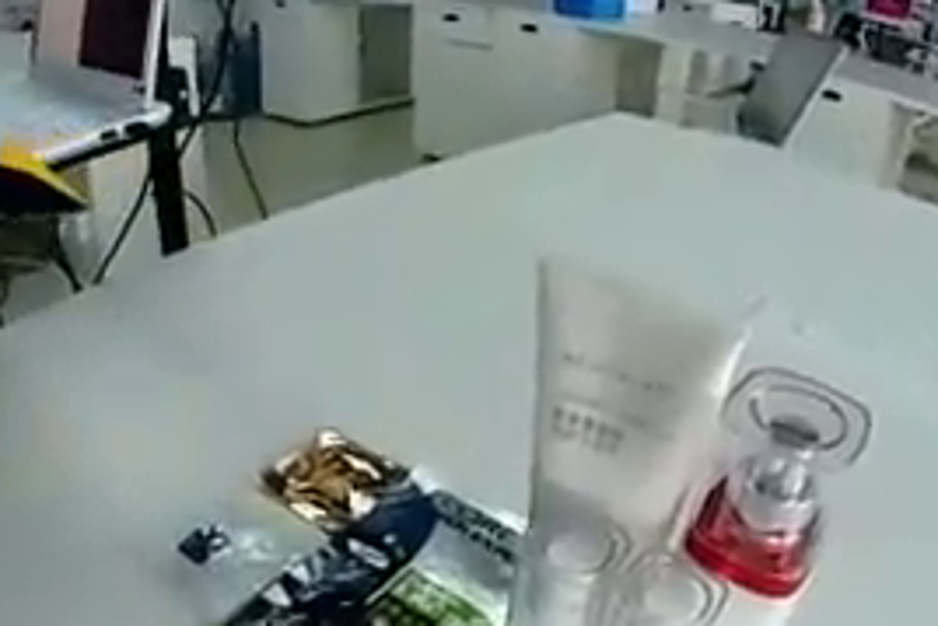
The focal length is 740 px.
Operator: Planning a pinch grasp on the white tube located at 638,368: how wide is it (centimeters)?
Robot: About 5.4 centimeters.
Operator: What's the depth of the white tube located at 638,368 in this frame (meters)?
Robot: About 0.194 meters.
